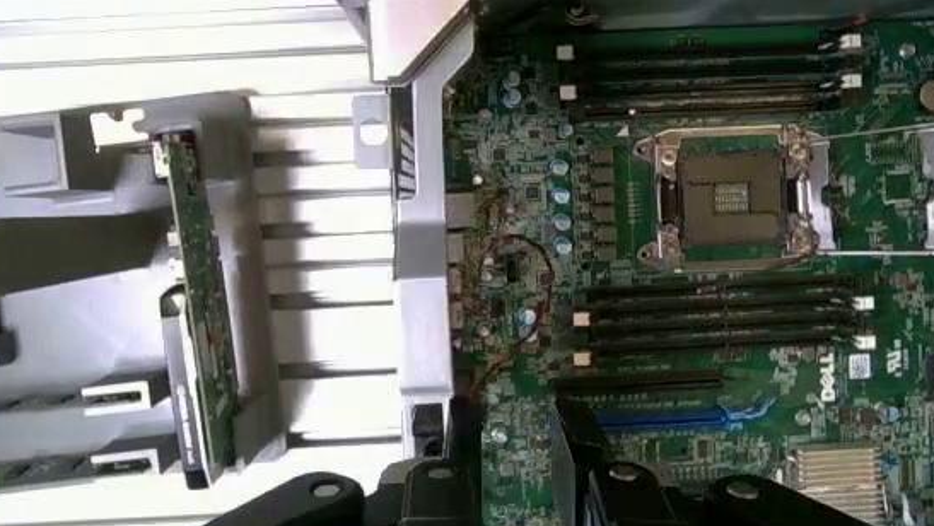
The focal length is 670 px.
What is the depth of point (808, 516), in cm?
9.4
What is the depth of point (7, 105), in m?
0.37
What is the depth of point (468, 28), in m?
0.22
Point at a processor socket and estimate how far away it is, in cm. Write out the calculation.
Position in the image: (736, 204)
Opposite edges: (656, 201), (810, 196)
Size in pixels = √((810 - 656)² + (201 - 196)²) = 154 px
Real size ≈ 8.0 cm
Distance = focal length · real size / size in pixels = 670 · 8.0 / 154 = 34.8 cm
